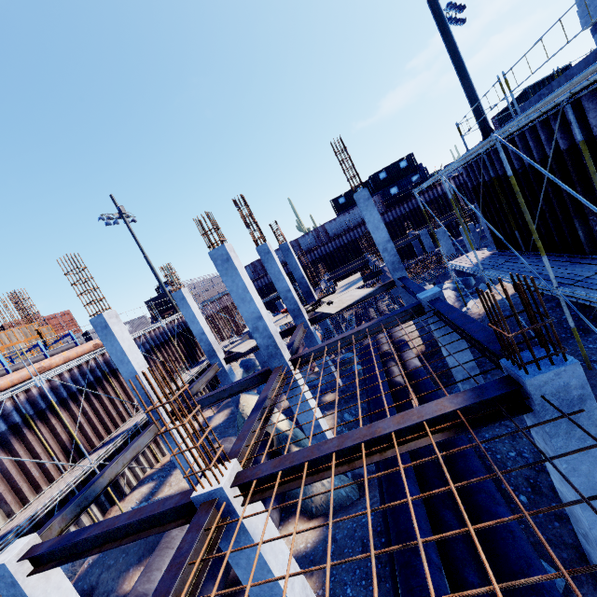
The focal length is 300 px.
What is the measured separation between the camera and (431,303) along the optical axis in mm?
8078

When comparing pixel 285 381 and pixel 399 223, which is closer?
pixel 285 381

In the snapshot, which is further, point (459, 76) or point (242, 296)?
point (459, 76)

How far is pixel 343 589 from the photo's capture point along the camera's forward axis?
629 cm

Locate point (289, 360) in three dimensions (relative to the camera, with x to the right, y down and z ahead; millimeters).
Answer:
(-282, 1976, 9508)

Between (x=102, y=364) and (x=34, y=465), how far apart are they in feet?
17.2

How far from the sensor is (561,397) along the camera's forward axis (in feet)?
11.6

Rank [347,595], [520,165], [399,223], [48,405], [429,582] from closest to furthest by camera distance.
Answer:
1. [429,582]
2. [347,595]
3. [520,165]
4. [48,405]
5. [399,223]

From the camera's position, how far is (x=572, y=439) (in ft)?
11.9

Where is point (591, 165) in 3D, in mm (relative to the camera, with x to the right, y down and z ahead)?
(6484, -2938, 6598)

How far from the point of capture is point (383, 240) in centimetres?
1302

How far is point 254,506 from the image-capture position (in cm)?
500

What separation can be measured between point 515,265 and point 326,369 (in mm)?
8754

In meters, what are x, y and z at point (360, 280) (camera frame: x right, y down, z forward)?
(3.65, -1.07, 17.56)

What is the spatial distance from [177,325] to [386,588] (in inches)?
819

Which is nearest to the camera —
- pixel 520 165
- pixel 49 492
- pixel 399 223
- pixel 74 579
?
pixel 520 165

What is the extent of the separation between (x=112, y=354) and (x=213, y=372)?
5307mm

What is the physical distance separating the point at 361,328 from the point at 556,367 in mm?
5582

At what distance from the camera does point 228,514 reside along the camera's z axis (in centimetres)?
462

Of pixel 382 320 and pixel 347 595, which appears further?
pixel 382 320

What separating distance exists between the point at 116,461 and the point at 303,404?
18.4ft

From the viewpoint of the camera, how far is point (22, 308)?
18344mm

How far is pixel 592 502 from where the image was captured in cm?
373
